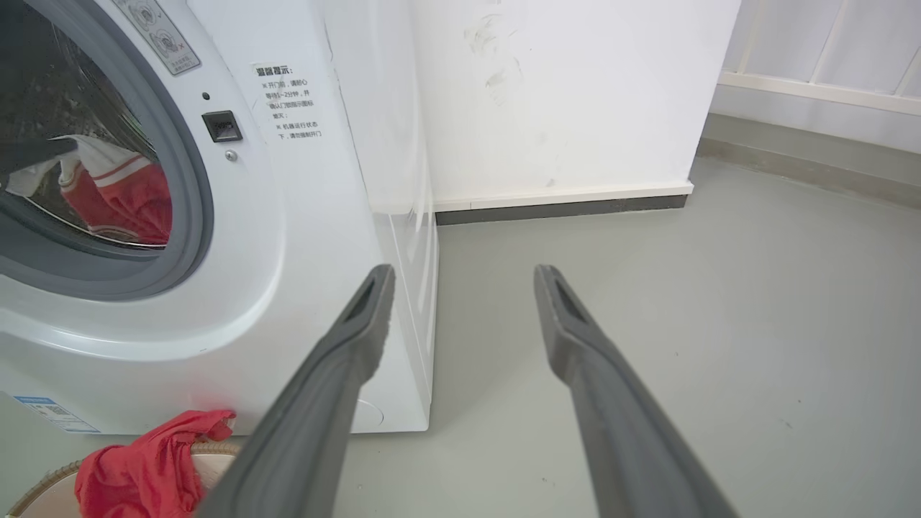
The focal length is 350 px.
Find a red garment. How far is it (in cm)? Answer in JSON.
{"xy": [139, 483], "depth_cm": 39.2}
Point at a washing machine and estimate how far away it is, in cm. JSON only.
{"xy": [216, 188], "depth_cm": 29.4}
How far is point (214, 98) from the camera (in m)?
0.249
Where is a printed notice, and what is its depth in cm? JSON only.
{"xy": [286, 98], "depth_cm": 23.1}
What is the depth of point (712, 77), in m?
0.757
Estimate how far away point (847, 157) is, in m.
0.988
